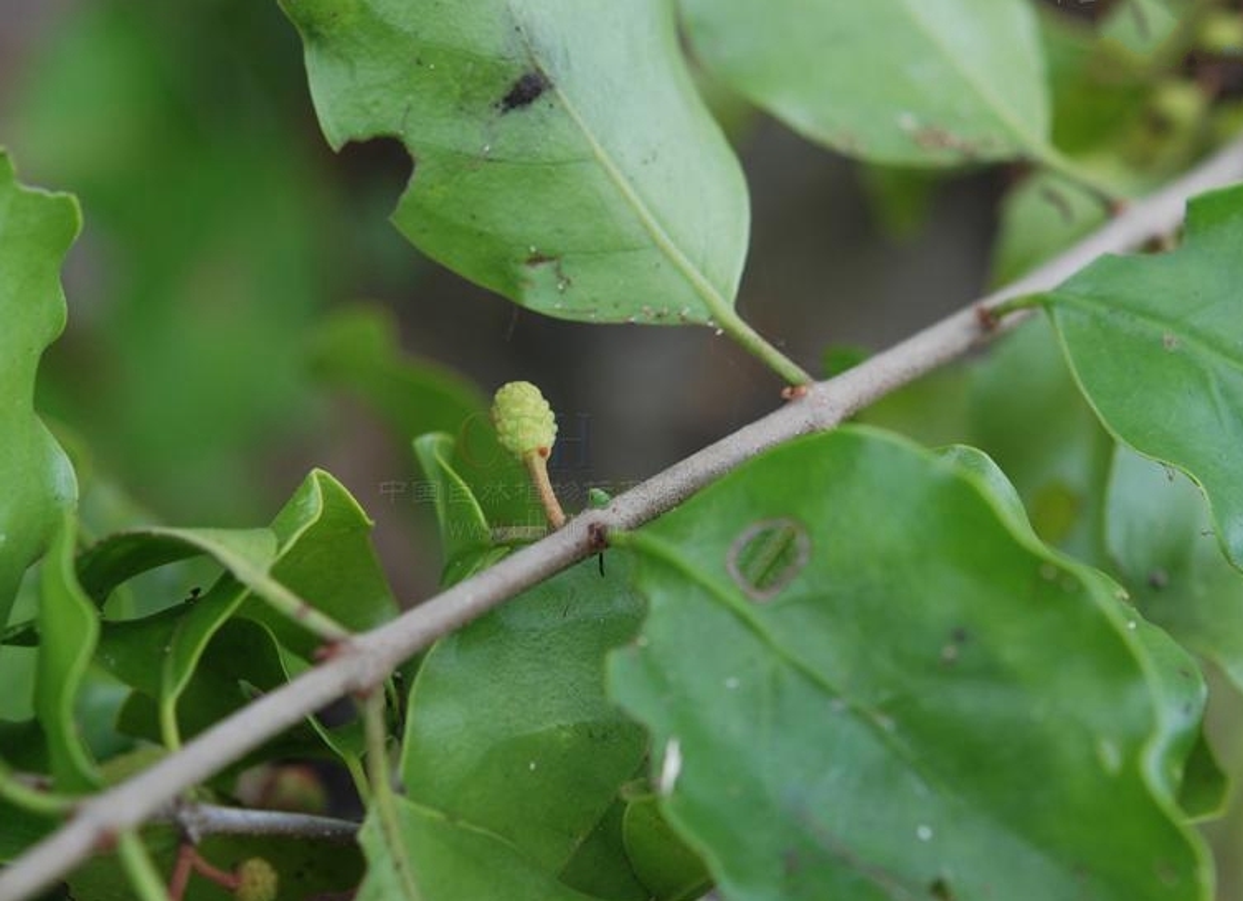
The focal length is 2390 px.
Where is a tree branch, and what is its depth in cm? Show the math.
Location: (255, 822)
Endpoints: (155, 817), (357, 830)
Apparent size = √((357 − 155)² + (830 − 817)²) = 202 px
True size ≈ 2.0 cm
Depth = focal length × true size ÷ apparent size = 2390 × 2.0 ÷ 202 = 23.7 cm
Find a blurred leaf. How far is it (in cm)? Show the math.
Location: (534, 720)
Endpoints: (431, 898), (586, 561)
Apparent size = √((586 − 431)² + (898 − 561)²) = 371 px
True size ≈ 3.7 cm
Depth = focal length × true size ÷ apparent size = 2390 × 3.7 ÷ 371 = 23.8 cm
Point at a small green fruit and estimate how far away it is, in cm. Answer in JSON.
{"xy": [524, 419], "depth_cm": 24.9}
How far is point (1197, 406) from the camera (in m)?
0.253
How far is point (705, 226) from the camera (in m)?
0.276
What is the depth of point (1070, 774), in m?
0.208
